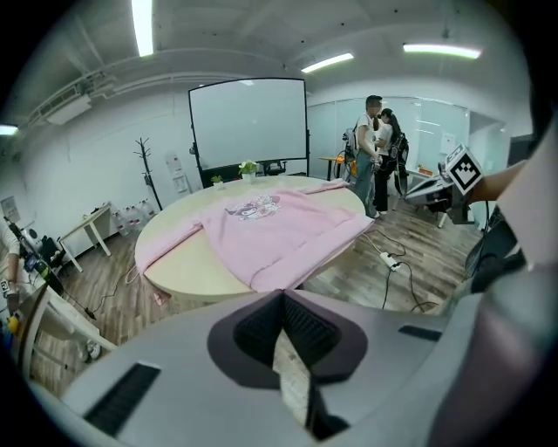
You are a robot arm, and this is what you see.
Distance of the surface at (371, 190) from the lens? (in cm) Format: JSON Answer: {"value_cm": 145.7}
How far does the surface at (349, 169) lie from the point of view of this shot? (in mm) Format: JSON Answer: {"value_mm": 1459}
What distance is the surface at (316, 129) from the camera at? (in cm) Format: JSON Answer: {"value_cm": 365.2}
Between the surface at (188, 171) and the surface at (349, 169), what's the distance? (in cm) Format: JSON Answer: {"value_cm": 308.5}
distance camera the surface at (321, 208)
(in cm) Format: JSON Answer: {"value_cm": 41.4}
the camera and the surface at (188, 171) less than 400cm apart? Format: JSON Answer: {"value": true}
